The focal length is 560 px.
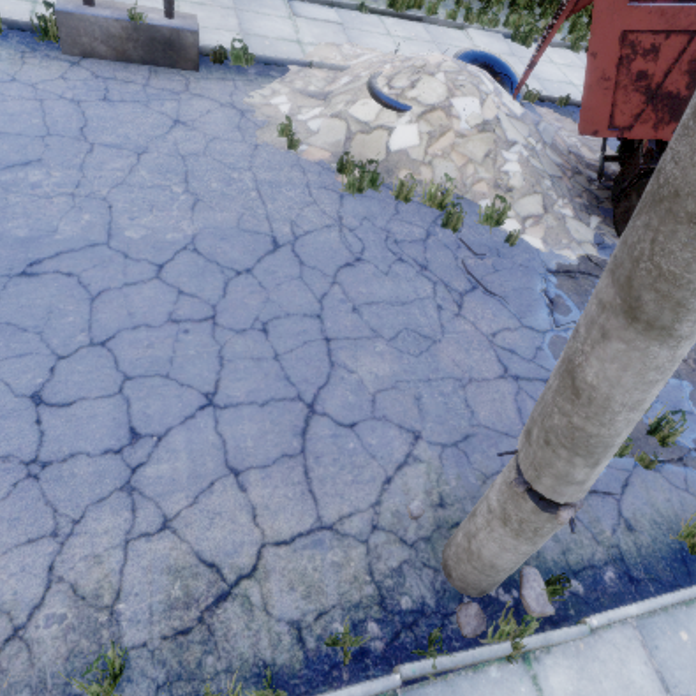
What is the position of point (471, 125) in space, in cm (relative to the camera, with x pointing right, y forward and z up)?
(177, 771, 313)

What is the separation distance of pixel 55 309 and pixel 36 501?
1.84 meters

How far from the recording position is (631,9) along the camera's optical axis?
574 centimetres

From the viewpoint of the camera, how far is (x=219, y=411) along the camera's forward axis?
4921 millimetres

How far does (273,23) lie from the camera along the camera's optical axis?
10384 mm

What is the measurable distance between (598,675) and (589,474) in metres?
2.22

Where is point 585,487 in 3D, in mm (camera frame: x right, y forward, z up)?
(1278, 2891, -740)

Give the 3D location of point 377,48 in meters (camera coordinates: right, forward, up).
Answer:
(0.63, 10.67, 5.75)

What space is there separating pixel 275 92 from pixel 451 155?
9.58 ft

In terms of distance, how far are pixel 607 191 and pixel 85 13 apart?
794cm

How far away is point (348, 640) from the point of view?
374cm

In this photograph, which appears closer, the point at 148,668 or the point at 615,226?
the point at 148,668

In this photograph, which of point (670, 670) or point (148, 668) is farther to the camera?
point (670, 670)

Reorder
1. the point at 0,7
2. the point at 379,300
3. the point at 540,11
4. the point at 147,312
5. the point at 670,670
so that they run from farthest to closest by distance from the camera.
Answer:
the point at 540,11 > the point at 0,7 > the point at 379,300 > the point at 147,312 > the point at 670,670

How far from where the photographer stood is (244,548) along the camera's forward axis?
13.8 ft

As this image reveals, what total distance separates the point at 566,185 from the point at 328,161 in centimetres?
366

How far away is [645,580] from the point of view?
4522 mm

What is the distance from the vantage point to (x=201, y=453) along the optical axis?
4.65m

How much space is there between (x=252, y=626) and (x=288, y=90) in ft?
24.7

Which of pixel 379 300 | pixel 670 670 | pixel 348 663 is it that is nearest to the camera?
pixel 348 663

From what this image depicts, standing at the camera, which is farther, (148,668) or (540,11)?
(540,11)

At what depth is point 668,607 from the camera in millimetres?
4404

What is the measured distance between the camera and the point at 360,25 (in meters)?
11.2
